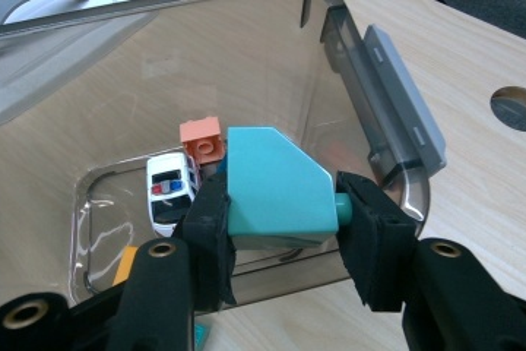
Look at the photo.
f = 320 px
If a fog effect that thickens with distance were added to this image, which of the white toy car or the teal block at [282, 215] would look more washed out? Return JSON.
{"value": "the white toy car"}
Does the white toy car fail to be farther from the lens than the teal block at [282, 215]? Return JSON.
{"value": "no"}
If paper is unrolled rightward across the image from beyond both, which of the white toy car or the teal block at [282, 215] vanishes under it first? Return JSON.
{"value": "the white toy car"}
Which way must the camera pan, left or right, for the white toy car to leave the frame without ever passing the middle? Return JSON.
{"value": "right"}
